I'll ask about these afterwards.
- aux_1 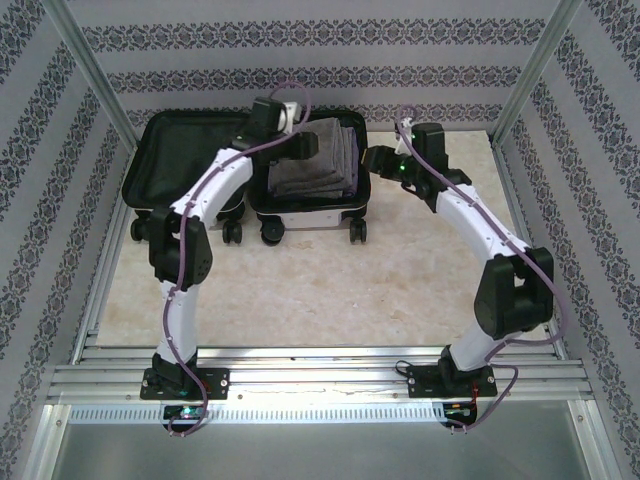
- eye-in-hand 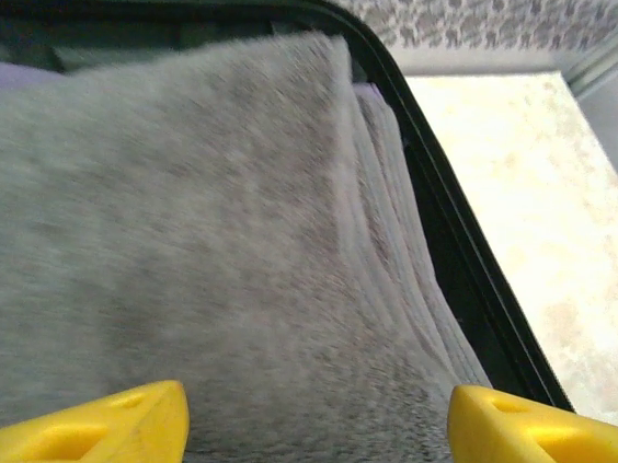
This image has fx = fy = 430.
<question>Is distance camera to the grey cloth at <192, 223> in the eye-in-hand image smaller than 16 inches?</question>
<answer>yes</answer>
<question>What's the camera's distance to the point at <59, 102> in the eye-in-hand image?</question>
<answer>6.2 inches</answer>
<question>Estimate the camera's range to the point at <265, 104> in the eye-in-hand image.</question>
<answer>7.1 inches</answer>
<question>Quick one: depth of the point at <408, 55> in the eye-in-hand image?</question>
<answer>17.3 inches</answer>
